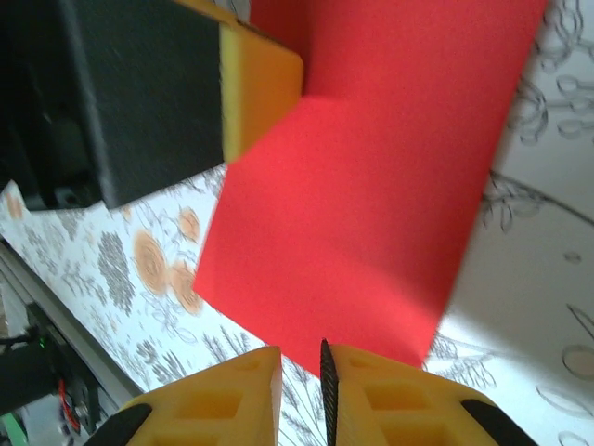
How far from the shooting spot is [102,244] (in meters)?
0.273

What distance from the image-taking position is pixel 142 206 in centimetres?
21.8

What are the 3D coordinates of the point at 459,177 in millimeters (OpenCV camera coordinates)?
(42, -12, 96)

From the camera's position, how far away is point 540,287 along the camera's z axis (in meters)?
0.088

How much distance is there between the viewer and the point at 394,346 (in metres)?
0.118

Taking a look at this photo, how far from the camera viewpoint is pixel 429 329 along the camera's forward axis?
0.109 metres

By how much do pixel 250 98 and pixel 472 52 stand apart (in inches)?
2.25

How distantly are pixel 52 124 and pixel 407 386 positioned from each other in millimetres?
102

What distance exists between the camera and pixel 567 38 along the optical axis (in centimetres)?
7.7

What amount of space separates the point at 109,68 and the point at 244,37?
0.031 metres

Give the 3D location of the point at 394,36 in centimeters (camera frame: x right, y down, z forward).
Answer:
(2.6, -5.2, 10.0)

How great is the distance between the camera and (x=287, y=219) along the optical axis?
0.139 metres

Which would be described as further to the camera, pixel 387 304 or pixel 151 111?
pixel 387 304

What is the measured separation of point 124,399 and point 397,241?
1.007ft

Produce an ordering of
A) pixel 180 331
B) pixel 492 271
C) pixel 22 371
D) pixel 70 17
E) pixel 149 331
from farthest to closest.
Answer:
pixel 22 371 → pixel 149 331 → pixel 180 331 → pixel 492 271 → pixel 70 17

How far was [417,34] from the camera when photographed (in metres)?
0.096

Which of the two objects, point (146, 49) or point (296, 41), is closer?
point (146, 49)

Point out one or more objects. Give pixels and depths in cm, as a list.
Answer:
- paper (371, 186): 11.3 cm
